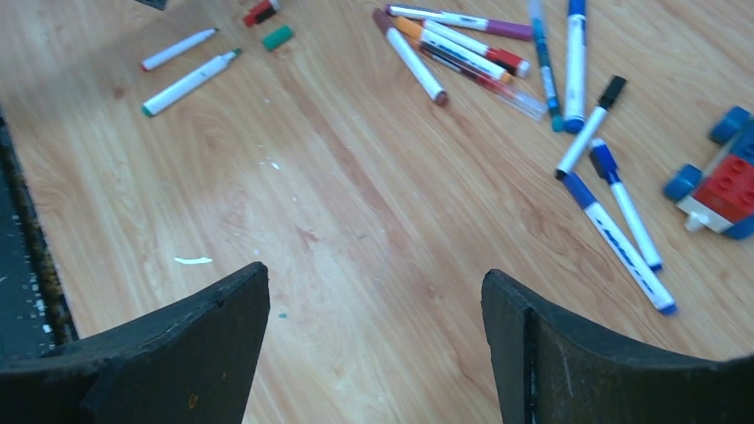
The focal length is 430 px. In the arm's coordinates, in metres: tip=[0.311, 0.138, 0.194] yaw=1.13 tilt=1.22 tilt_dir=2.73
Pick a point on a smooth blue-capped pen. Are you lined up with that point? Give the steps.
Smooth blue-capped pen: at (663, 301)
Going straight down, the gripper lands at: (403, 329)
Error right in the picture ~ 0.182 m
Error up in the picture ~ 0.015 m
Picture right, in the arm's axes = (cos(yaw), sin(yaw)) = (cos(1.13), sin(1.13)) = (0.427, 0.904)
Picture up, in the arm's axes = (-sin(yaw), cos(yaw)) = (-0.904, 0.427)
Move = error right * picture right + error up * picture up = 0.182 * (0.427, 0.904) + 0.015 * (-0.904, 0.427) = (0.064, 0.171) m
New position = tip + move = (0.311, 0.138) + (0.064, 0.171) = (0.375, 0.309) m
Distance to move = sqrt(0.064**2 + 0.171**2) = 0.183 m
Lined up (within 0.02 m)? 0.183 >= 0.02, so no
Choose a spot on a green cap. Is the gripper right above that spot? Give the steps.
Green cap: at (273, 40)
Going straight down, the gripper lands at: (403, 329)
Error right in the picture ~ -0.125 m
Error up in the picture ~ 0.276 m
Picture right, in the arm's axes = (cos(yaw), sin(yaw)) = (cos(1.13), sin(1.13)) = (0.427, 0.904)
Picture up, in the arm's axes = (-sin(yaw), cos(yaw)) = (-0.904, 0.427)
Move = error right * picture right + error up * picture up = -0.125 * (0.427, 0.904) + 0.276 * (-0.904, 0.427) = (-0.303, 0.005) m
New position = tip + move = (0.311, 0.138) + (-0.303, 0.005) = (0.008, 0.143) m
Distance to move = sqrt((-0.303)**2 + 0.005**2) = 0.303 m
Lined up (within 0.02 m)? 0.303 >= 0.02, so no
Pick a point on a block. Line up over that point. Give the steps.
Block: at (736, 187)
Going straight down, the gripper lands at: (403, 329)
Error right in the picture ~ 0.224 m
Error up in the picture ~ 0.083 m
Picture right, in the arm's axes = (cos(yaw), sin(yaw)) = (cos(1.13), sin(1.13)) = (0.427, 0.904)
Picture up, in the arm's axes = (-sin(yaw), cos(yaw)) = (-0.904, 0.427)
Move = error right * picture right + error up * picture up = 0.224 * (0.427, 0.904) + 0.083 * (-0.904, 0.427) = (0.021, 0.238) m
New position = tip + move = (0.311, 0.138) + (0.021, 0.238) = (0.332, 0.376) m
Distance to move = sqrt(0.021**2 + 0.238**2) = 0.239 m
Lined up already (within 0.02 m)? 0.239 >= 0.02, so no
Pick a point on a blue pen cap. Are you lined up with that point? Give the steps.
Blue pen cap: at (578, 10)
Going straight down, the gripper lands at: (403, 329)
Error right in the picture ~ 0.160 m
Error up in the picture ~ 0.271 m
Picture right, in the arm's axes = (cos(yaw), sin(yaw)) = (cos(1.13), sin(1.13)) = (0.427, 0.904)
Picture up, in the arm's axes = (-sin(yaw), cos(yaw)) = (-0.904, 0.427)
Move = error right * picture right + error up * picture up = 0.160 * (0.427, 0.904) + 0.271 * (-0.904, 0.427) = (-0.177, 0.260) m
New position = tip + move = (0.311, 0.138) + (-0.177, 0.260) = (0.134, 0.398) m
Distance to move = sqrt((-0.177)**2 + 0.260**2) = 0.315 m
Lined up (within 0.02 m)? 0.315 >= 0.02, so no
